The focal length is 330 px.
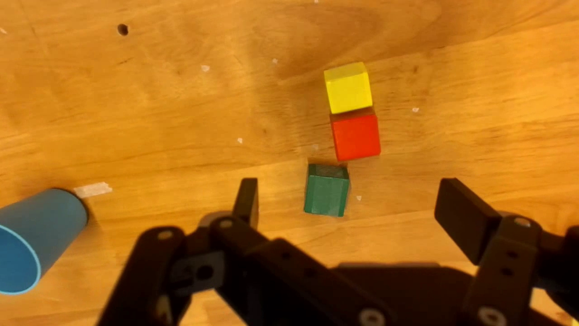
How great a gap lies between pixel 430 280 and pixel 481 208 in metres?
0.053

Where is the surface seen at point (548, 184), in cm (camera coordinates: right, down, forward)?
(24.8, 2.0, 32.0)

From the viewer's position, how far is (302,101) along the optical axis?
1.005 feet

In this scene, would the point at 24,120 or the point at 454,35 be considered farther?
the point at 24,120

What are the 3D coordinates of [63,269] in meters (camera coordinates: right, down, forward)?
(-0.269, 0.124, 0.394)

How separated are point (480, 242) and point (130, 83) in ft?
1.004

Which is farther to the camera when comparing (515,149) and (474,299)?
(515,149)

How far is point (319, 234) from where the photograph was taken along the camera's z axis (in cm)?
35.2

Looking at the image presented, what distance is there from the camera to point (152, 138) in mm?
328

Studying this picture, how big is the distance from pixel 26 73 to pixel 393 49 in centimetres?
33.8

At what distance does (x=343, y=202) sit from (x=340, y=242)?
0.068 meters

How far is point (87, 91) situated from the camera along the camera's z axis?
31.5cm

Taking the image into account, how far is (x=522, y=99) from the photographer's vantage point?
0.295 m

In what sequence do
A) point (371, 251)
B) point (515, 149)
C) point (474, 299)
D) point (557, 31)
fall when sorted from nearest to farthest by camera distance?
point (474, 299)
point (557, 31)
point (515, 149)
point (371, 251)

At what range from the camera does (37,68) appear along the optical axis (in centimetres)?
31.0

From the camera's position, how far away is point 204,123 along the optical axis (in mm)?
319

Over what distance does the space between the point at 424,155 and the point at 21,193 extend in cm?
42.3

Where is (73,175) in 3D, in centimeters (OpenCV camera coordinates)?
(-22.6, 1.2, 34.7)

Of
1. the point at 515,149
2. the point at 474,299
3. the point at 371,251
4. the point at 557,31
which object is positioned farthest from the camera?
the point at 371,251

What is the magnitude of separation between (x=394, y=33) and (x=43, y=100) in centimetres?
33.3

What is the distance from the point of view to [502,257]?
9.0 centimetres

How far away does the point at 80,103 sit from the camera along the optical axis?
0.319 m

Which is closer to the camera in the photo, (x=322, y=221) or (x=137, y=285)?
(x=137, y=285)
